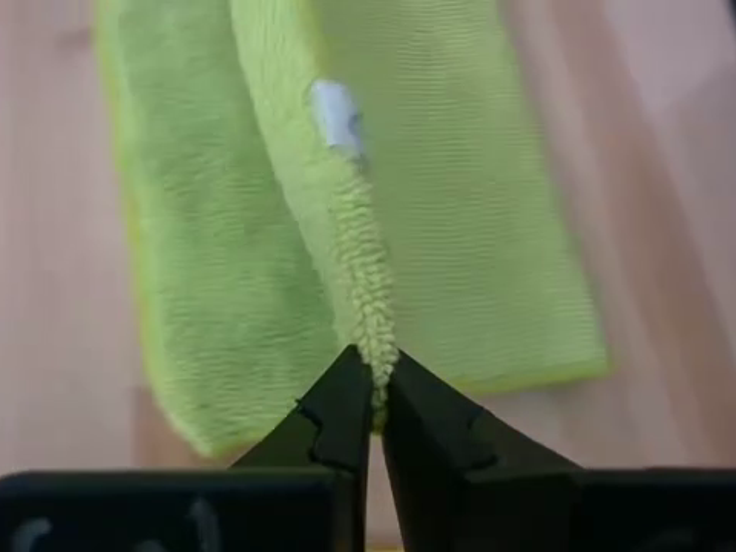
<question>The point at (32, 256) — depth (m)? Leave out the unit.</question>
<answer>0.140</answer>
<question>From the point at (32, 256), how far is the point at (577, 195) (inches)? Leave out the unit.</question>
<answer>7.4</answer>
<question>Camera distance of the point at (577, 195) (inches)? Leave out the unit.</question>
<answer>7.7</answer>
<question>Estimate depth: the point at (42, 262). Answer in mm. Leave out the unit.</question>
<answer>140</answer>
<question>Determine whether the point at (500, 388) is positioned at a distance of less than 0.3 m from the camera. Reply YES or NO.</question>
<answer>YES</answer>
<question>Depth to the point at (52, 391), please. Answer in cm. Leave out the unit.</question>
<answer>13.2</answer>
